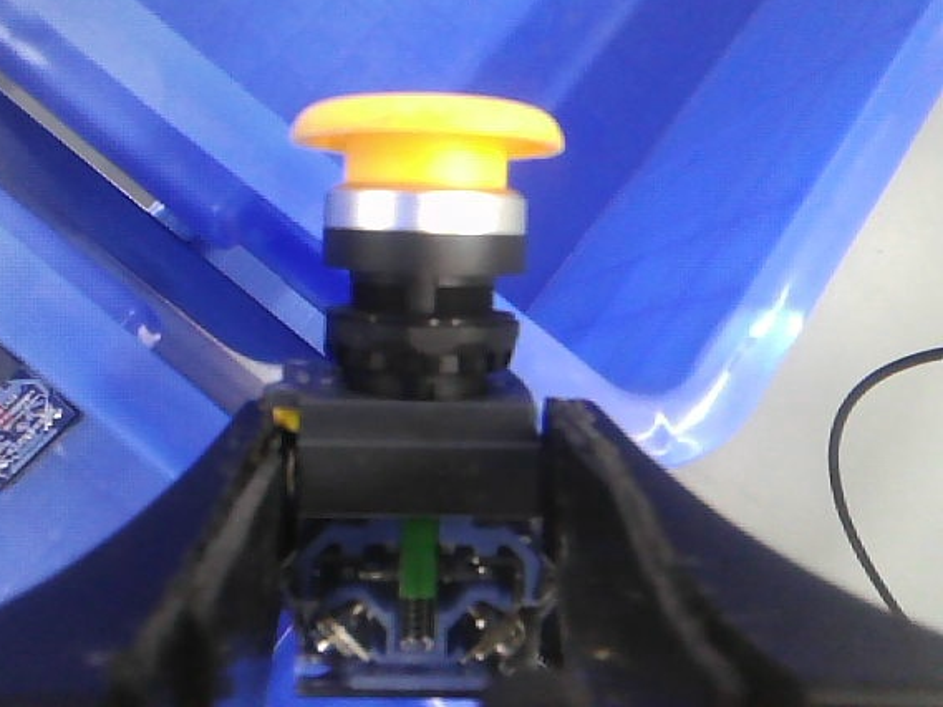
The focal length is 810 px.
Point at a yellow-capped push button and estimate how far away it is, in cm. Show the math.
Location: (403, 139)
Edges: (295, 141), (562, 141)
Apparent size = 562 - 295 = 267 px
Physical size ≈ 3.8 cm
Depth = focal length · physical size / apparent size = 810 · 3.8 / 267 = 11.5 cm
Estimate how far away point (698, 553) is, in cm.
7.7
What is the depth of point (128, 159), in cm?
18.1
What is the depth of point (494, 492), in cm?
10.7
